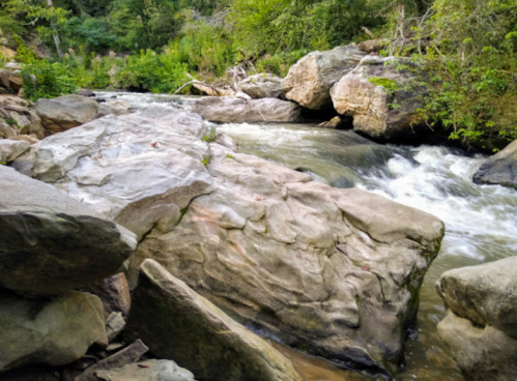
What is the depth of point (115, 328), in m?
2.40
